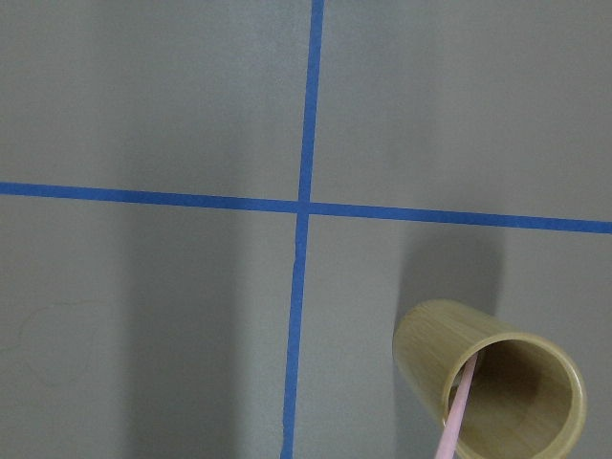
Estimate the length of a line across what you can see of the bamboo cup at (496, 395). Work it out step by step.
True size ≈ 13.8 cm
Opposite edges: (393, 351), (580, 431)
Size in pixels = √((580 - 393)² + (431 - 351)²) = 203 px
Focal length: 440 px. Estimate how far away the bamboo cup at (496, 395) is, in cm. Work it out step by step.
Depth = focal length × true size / size in pixels = 440 × 13.8 / 203 = 29.9 cm
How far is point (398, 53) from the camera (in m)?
0.367
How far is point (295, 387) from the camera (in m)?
0.368
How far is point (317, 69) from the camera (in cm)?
36.7
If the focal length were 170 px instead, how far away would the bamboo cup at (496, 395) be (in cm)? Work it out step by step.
Depth = focal length × true size / size in pixels = 170 × 13.8 / 203 = 11.6 cm
